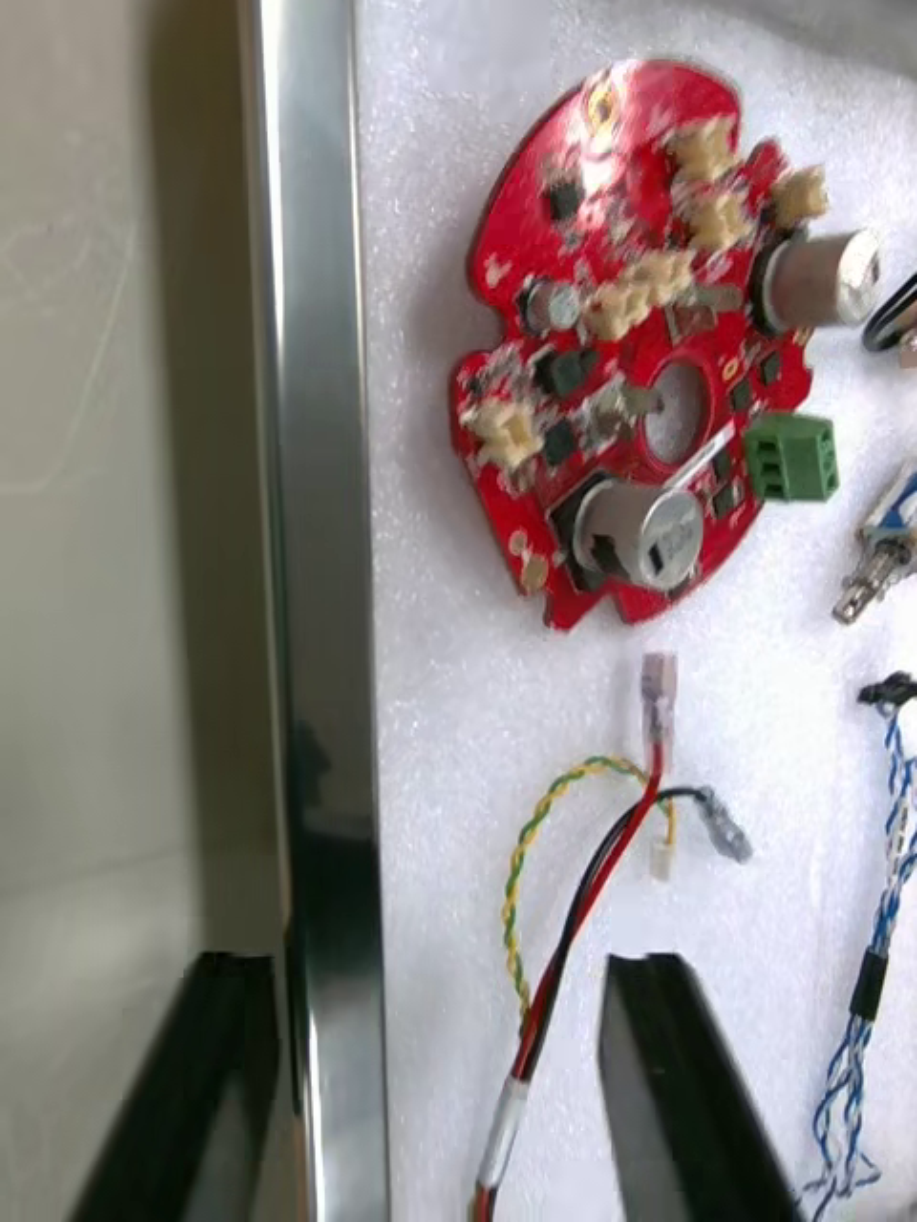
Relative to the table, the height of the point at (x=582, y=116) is 0.02m.
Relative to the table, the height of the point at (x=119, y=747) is 0.00m.
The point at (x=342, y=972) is 0.03m above the table.
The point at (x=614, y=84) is 0.02m above the table.
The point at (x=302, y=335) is 0.03m above the table.
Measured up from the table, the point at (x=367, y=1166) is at 0.03m.
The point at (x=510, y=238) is 0.02m above the table.
